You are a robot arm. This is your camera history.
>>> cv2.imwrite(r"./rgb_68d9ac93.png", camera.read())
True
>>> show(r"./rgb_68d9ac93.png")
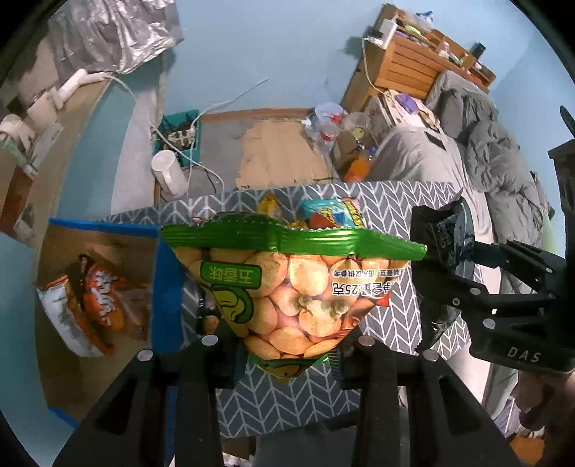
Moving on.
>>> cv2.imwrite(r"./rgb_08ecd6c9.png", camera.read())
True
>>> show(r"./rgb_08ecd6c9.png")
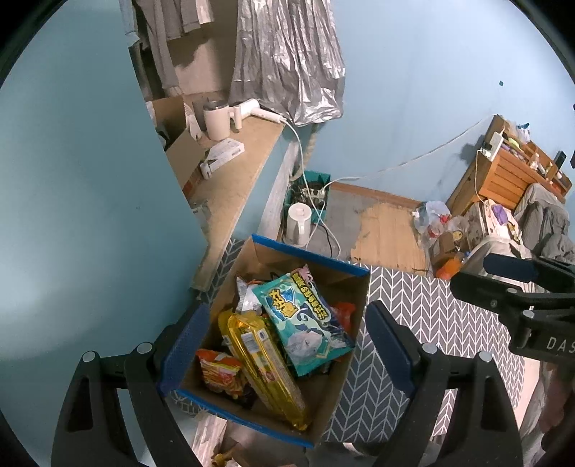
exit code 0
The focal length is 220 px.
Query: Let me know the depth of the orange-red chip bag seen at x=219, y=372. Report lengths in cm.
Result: 27.6 cm
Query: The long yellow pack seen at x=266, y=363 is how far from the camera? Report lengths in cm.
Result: 28.4 cm
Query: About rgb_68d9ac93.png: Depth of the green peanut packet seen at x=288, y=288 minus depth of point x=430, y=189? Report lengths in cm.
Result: -34.3 cm
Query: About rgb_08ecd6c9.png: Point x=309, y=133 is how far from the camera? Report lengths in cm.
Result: 111.1 cm
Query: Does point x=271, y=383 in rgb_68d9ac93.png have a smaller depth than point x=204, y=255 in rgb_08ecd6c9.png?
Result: Yes
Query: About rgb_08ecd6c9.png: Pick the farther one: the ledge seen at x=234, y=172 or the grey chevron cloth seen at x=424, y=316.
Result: The ledge
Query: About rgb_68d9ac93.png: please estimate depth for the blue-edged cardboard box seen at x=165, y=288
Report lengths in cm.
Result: 21.2 cm
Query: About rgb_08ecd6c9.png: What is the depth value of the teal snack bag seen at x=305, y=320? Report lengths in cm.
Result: 30.5 cm
